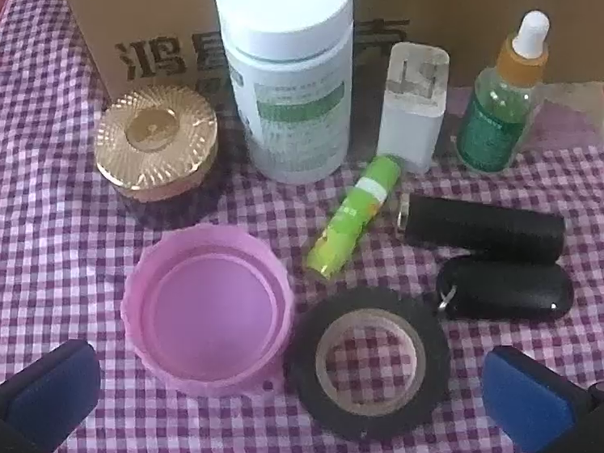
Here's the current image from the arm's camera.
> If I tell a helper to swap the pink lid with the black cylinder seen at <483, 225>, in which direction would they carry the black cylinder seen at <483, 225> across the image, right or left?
left
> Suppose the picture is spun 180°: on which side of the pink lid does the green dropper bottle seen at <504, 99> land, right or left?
left
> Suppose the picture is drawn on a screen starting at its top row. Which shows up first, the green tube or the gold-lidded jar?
the gold-lidded jar
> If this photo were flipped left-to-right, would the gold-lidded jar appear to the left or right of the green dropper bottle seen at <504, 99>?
right
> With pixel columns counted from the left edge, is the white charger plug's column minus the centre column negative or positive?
positive
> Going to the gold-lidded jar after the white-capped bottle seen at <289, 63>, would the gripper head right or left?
left
